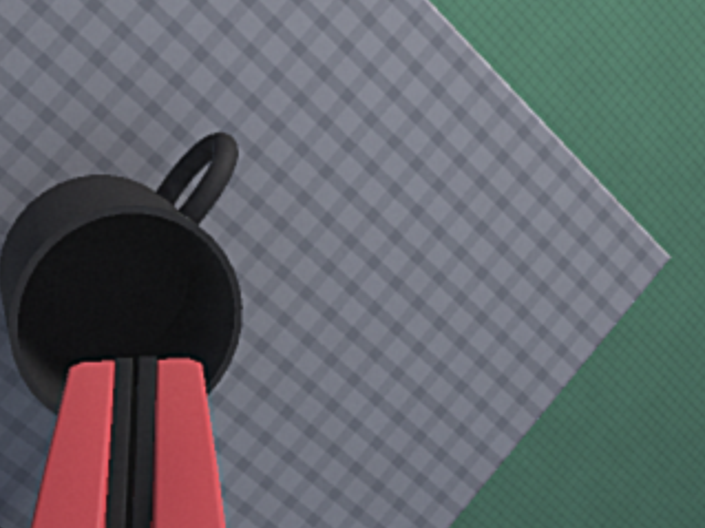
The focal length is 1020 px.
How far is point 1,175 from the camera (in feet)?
1.379

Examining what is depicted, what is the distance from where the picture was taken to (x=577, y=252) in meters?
0.537

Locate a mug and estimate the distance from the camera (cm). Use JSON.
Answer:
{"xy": [122, 275], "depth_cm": 44.6}

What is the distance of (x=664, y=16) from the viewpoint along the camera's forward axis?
1.307 meters

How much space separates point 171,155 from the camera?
446 mm

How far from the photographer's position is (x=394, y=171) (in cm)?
48.9

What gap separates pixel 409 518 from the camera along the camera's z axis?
0.534m

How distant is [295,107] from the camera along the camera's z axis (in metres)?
0.463
